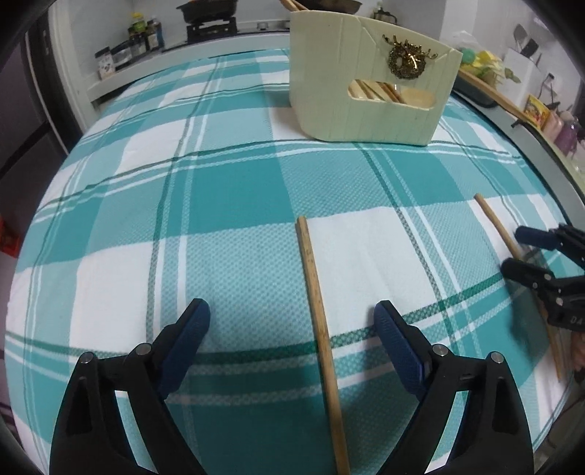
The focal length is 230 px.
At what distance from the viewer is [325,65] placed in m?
0.134

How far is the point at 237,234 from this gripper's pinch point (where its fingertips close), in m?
0.053

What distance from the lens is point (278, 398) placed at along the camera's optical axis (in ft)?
0.294

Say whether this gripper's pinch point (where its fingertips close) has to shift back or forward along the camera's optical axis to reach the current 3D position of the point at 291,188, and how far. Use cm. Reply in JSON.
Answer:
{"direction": "forward", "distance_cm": 3.0}

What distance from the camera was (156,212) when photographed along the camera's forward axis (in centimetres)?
14.8

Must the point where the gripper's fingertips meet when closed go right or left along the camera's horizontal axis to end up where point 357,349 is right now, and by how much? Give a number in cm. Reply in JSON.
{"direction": "right", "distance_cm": 3.4}

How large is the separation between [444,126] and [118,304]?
0.422m

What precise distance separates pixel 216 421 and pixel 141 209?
15.6 cm

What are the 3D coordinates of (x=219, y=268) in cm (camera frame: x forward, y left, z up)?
(12.6, 4.2, -1.5)

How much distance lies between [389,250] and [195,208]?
0.135m

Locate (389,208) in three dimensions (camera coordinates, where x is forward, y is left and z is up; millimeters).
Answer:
(153, -72, 25)

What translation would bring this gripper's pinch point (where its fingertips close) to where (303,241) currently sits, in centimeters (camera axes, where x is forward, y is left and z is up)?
(0.5, -0.8, 3.5)

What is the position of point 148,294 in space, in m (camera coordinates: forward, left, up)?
(0.115, 0.086, -0.032)

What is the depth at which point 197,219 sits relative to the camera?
0.145m

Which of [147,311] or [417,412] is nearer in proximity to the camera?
[417,412]

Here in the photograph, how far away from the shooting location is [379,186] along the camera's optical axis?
6.48 inches

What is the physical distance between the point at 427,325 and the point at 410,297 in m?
0.020

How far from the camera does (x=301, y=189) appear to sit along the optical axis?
6.34 inches

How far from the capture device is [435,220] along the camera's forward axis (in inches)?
5.85

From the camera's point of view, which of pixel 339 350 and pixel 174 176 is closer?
pixel 339 350

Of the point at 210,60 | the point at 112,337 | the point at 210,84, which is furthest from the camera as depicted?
the point at 210,60

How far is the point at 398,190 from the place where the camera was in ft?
0.537

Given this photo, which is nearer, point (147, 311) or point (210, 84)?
point (147, 311)

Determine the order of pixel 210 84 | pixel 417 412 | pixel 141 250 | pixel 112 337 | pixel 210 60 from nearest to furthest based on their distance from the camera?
pixel 417 412 < pixel 112 337 < pixel 141 250 < pixel 210 84 < pixel 210 60

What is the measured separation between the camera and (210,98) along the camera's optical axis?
0.260 m

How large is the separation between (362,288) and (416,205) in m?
0.087

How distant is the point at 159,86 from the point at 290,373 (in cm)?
53.7
